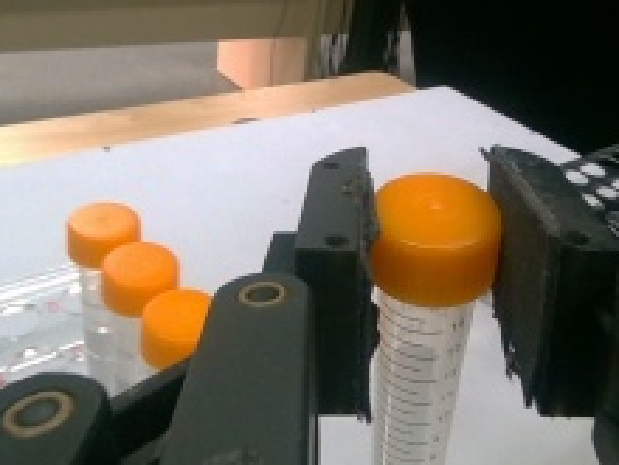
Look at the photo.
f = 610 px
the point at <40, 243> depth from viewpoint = 0.37 m
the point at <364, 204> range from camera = 0.09 m
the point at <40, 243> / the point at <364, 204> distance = 0.32 m
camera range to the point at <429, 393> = 0.11 m
